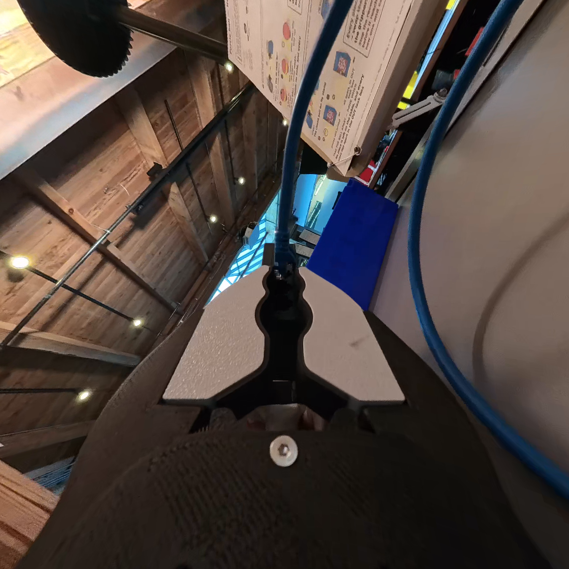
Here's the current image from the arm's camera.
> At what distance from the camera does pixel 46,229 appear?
I'd estimate 2436 mm.
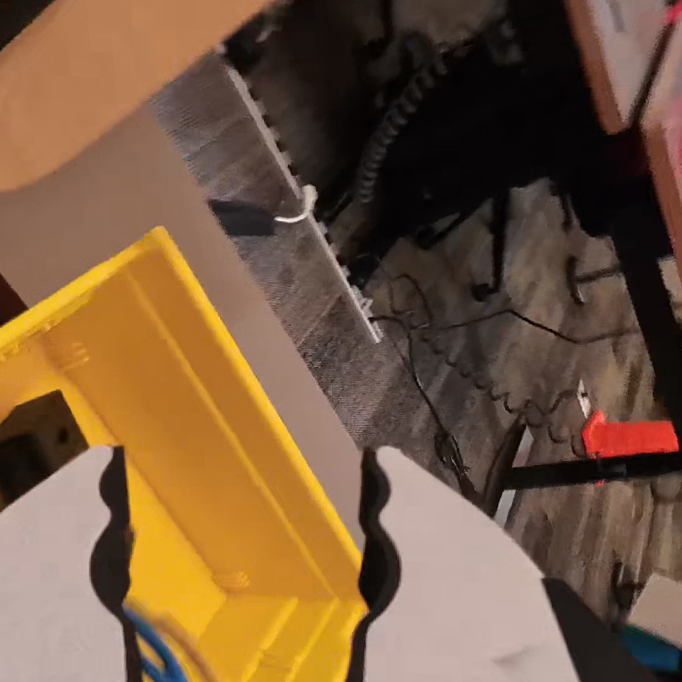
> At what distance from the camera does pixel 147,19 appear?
I'd estimate 182 mm.
